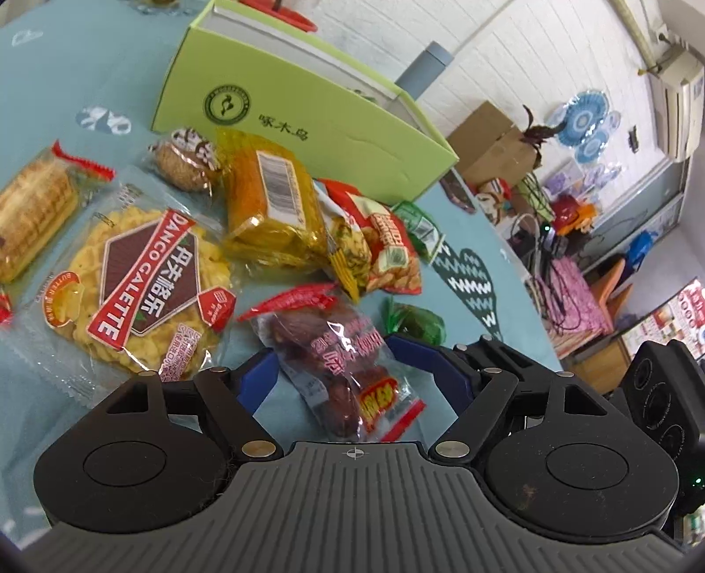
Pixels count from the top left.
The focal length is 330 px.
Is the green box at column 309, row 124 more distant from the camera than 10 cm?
Yes

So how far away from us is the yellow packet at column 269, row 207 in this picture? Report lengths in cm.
Approximately 16 cm

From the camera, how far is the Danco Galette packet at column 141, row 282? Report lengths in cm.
Approximately 12 cm

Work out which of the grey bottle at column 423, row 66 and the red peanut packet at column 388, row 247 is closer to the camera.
The red peanut packet

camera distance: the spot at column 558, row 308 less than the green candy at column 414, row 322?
No

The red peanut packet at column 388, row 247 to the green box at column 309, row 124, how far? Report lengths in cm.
Approximately 12 cm

